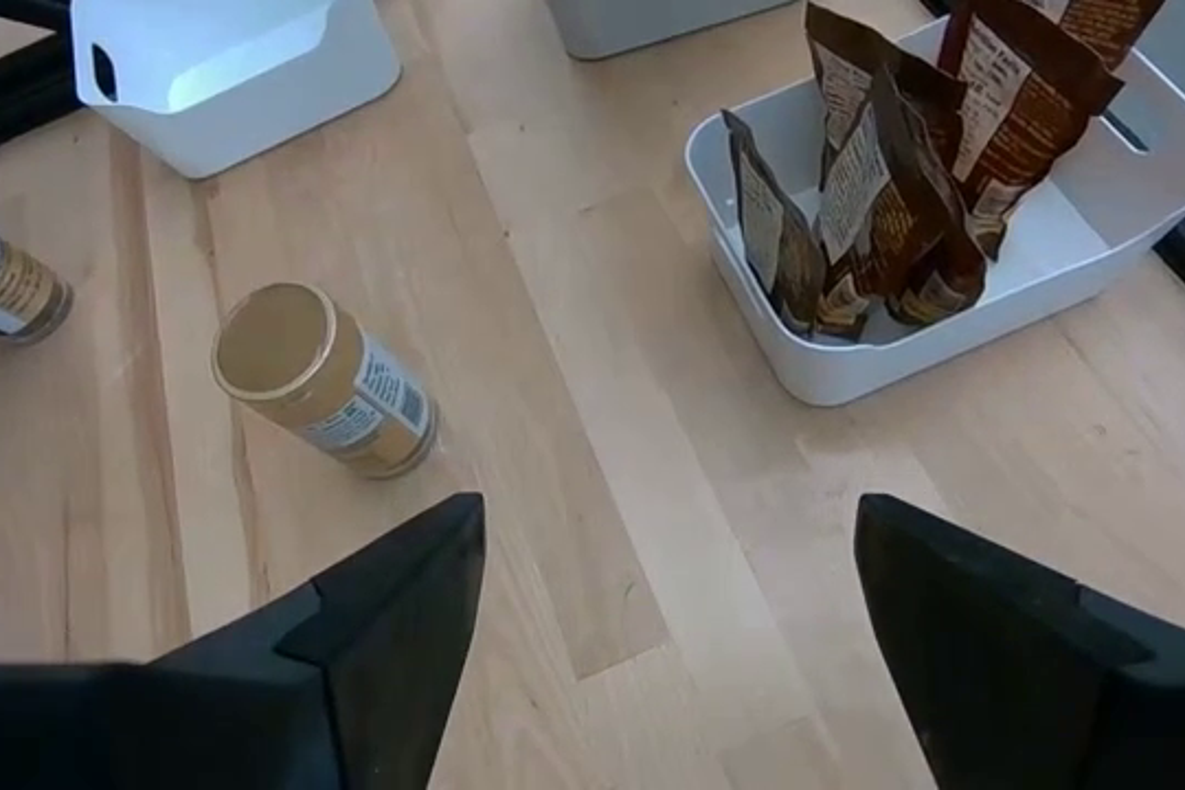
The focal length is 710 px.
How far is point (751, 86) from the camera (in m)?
0.446
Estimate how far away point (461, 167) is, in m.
0.465
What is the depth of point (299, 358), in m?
0.296
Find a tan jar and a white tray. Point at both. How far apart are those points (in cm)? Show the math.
Tan jar: pixel (301, 365), depth ~ 29.5 cm
White tray: pixel (1120, 194), depth ~ 33.3 cm
Difference in the image plane ~ 38.1 cm
Depth difference = 33.3 - 29.5 = 3.8 cm
Distance = sqrt(difference in the image plane**2 + depth difference**2) = sqrt(38.1**2 + 3.8**2) = 38.3 cm
